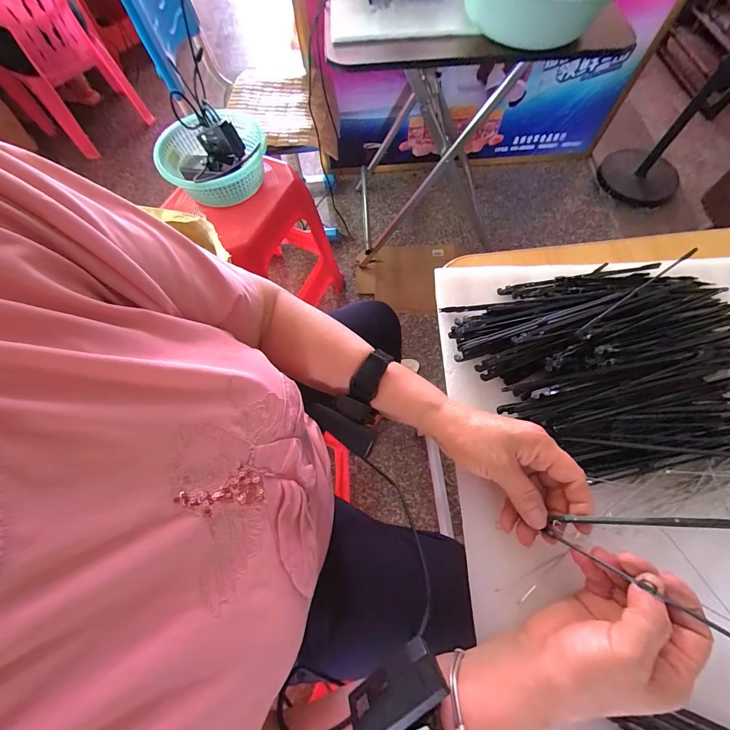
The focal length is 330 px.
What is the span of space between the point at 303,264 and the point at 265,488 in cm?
120.6

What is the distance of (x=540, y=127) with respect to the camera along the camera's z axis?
4.331 feet

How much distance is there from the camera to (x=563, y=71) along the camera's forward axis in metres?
1.132

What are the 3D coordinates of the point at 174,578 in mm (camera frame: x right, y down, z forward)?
(-100, 112, 174)

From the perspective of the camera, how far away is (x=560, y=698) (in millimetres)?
217

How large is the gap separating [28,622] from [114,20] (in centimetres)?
250.6

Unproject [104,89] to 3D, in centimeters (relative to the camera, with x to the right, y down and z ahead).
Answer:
(-142.9, -151.0, 182.3)

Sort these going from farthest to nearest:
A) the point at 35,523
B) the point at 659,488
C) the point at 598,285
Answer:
the point at 598,285, the point at 659,488, the point at 35,523

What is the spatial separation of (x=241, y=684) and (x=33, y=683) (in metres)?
0.100

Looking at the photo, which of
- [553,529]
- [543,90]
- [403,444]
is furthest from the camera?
[543,90]

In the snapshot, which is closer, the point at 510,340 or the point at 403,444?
the point at 510,340

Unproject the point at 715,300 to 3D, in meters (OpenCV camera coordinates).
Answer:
(0.368, -0.068, 0.349)

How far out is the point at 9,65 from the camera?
53.85 inches

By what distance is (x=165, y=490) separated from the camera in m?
0.181

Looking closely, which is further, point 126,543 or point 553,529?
point 553,529

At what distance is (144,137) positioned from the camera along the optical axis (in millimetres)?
1739

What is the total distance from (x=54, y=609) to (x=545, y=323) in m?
0.394

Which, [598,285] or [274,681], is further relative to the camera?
[598,285]

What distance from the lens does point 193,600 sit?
17.8cm

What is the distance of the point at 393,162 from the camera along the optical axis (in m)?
1.404

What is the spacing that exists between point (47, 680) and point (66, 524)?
5.6 centimetres

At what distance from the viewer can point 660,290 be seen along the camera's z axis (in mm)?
332

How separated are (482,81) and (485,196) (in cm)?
37.7
